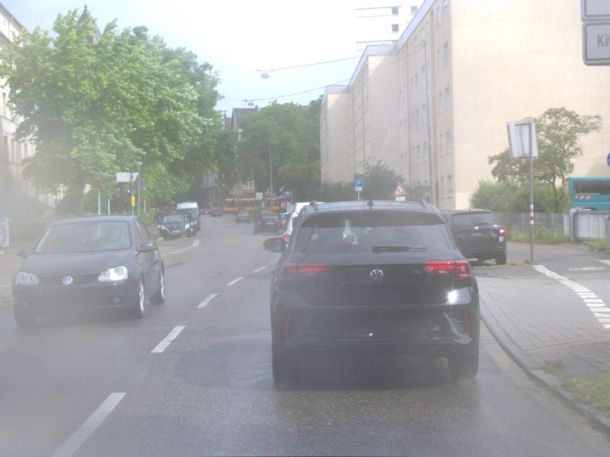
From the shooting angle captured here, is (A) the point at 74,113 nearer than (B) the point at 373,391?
No

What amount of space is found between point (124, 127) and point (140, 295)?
42.7 meters

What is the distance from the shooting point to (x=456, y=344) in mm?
10364

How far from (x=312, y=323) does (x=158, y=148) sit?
52.1 metres

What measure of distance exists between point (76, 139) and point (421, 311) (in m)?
51.7

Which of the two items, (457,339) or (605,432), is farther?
(457,339)

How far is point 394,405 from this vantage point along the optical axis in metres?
10.3

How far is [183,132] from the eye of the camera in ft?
206

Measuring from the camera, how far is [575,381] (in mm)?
10534

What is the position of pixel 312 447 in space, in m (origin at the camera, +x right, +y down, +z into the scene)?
(0.05, 1.39, 8.33)

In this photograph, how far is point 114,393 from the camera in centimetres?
1059

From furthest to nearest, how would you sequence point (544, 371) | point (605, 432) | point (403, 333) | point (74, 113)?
point (74, 113) > point (544, 371) > point (403, 333) > point (605, 432)

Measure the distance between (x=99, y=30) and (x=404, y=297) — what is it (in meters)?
51.1

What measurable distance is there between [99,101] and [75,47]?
105 inches

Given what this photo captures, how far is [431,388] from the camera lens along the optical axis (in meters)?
10.4

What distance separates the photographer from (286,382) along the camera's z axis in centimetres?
1061

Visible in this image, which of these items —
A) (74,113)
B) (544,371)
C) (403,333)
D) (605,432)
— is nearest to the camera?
(605,432)

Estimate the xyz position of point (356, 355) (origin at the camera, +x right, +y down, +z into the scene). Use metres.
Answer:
(0.41, 1.00, 10.38)

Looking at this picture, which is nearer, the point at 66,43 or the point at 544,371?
the point at 544,371

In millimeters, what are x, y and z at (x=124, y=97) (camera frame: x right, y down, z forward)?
(-8210, -5936, 59431)

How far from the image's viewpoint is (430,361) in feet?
34.3

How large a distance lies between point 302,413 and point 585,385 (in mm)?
2238

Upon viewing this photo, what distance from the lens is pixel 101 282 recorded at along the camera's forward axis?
1781 cm
